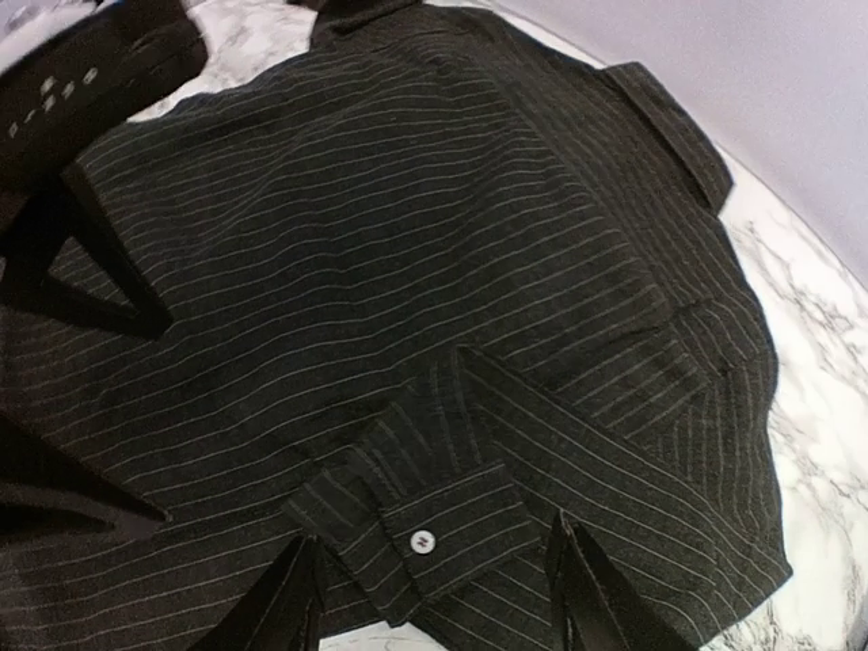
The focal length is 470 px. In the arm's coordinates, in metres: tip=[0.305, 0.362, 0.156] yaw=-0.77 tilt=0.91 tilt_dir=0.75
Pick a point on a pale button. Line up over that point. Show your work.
Pale button: pixel (423, 541)
Spot straight below the gripper: (407, 546)
Error right in the picture ≈ 0.008 m
Error up in the picture ≈ 0.002 m
Picture right, in the arm's axes = (cos(yaw), sin(yaw)) = (cos(-0.77), sin(-0.77)) = (0.718, -0.696)
Picture up, in the arm's axes = (-sin(yaw), cos(yaw)) = (0.696, 0.718)
Move = error right · picture right + error up · picture up = 0.008 · (0.718, -0.696) + 0.002 · (0.696, 0.718) = (0.007, -0.004) m
Goal = tip + move = (0.305, 0.362) + (0.007, -0.004) = (0.312, 0.358) m
Distance to move = √(0.007² + (-0.004)²) = 0.008 m
Lined up before moving (within 0.02 m)? 0.008 < 0.02, so yes
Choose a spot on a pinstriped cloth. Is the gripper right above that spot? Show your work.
Pinstriped cloth: pixel (436, 250)
Spot straight below the gripper: (407, 546)
Error right in the picture ≈ 0.017 m
Error up in the picture ≈ 0.172 m
Picture right, in the arm's axes = (cos(yaw), sin(yaw)) = (cos(-0.77), sin(-0.77)) = (0.718, -0.696)
Picture up, in the arm's axes = (-sin(yaw), cos(yaw)) = (0.696, 0.718)
Move = error right · picture right + error up · picture up = 0.017 · (0.718, -0.696) + 0.172 · (0.696, 0.718) = (0.132, 0.112) m
Goal = tip + move = (0.305, 0.362) + (0.132, 0.112) = (0.437, 0.474) m
Distance to move = √(0.132² + 0.112²) = 0.173 m
Lined up (within 0.02 m)? 0.173 ≥ 0.02, so no
